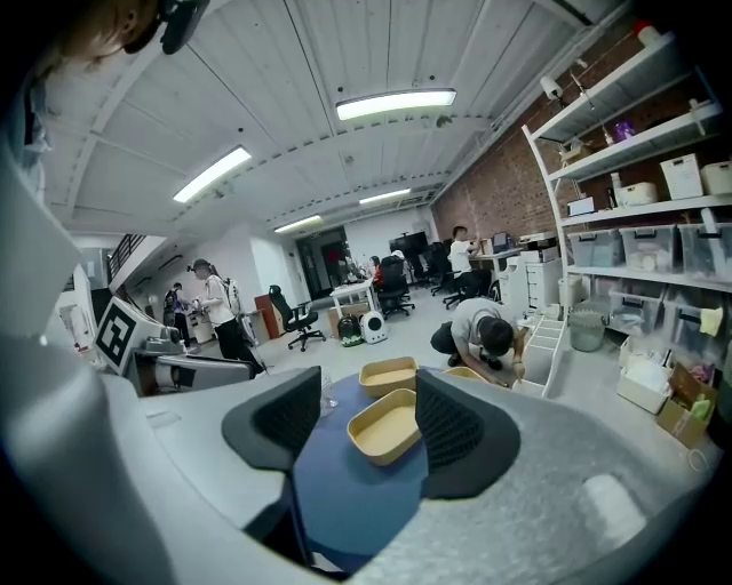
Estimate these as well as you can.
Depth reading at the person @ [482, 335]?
It's about 80 cm away.
